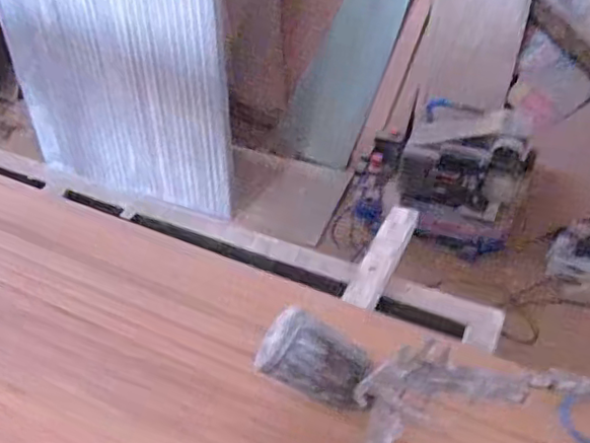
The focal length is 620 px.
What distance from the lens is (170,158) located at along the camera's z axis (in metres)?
1.95

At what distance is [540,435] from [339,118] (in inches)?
62.81

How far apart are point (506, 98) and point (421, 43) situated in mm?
305

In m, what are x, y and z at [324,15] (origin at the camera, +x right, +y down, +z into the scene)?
(0.094, -0.664, 2.121)

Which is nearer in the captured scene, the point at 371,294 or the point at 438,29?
the point at 371,294

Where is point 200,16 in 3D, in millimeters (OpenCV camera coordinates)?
(-246, -516, 1645)

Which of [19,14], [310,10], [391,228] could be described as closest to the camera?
[391,228]

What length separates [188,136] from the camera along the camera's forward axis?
6.197 feet

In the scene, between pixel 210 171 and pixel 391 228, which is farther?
pixel 210 171

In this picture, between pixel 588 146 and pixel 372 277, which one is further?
pixel 588 146

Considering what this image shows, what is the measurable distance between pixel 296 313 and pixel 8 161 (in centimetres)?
91.9

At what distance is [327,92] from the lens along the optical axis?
213.0 cm

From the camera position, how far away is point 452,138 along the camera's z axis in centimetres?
165.2

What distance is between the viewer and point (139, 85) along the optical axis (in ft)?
6.09

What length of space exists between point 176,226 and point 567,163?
136.1 cm

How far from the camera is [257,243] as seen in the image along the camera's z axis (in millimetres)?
973

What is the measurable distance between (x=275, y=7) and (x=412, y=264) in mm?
1044

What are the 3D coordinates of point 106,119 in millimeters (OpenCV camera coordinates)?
(-589, -311, 1958)

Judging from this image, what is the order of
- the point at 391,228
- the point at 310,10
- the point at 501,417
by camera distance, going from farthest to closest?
the point at 310,10 > the point at 391,228 > the point at 501,417

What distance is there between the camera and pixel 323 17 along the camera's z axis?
2.13 m

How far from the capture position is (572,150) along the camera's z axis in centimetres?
190.8

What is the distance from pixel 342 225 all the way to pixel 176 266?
1006 millimetres

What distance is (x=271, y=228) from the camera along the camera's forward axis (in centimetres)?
198.6
